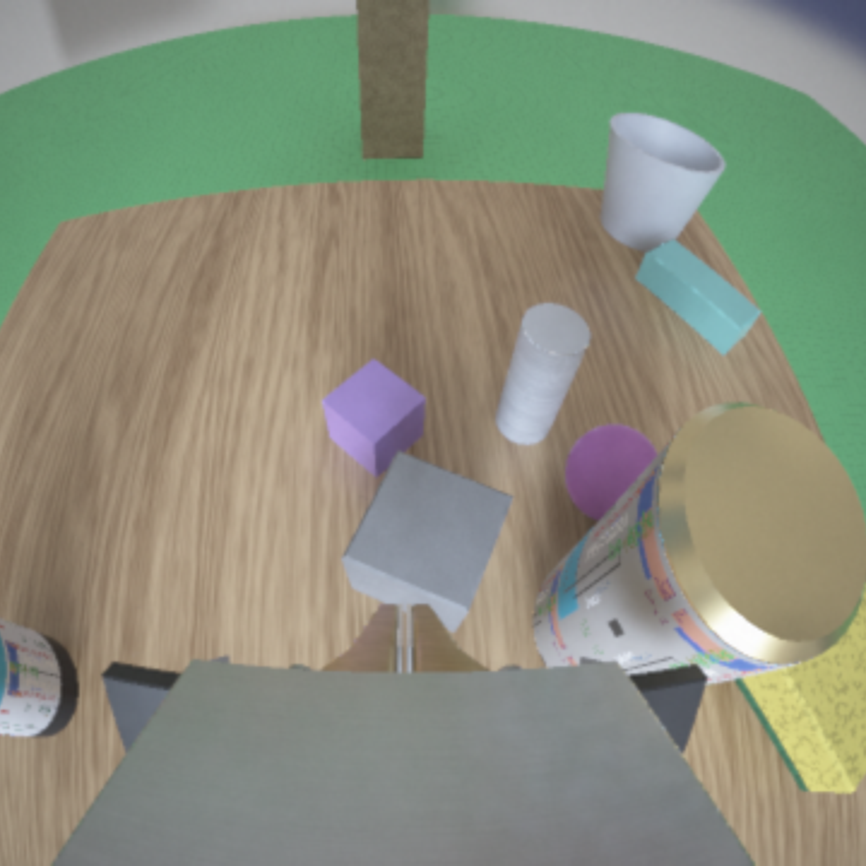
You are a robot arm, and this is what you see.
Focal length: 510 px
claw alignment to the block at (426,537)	right: 7mm; up: 9mm
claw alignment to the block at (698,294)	right: 178mm; up: 115mm
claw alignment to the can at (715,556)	right: 62mm; up: 30mm
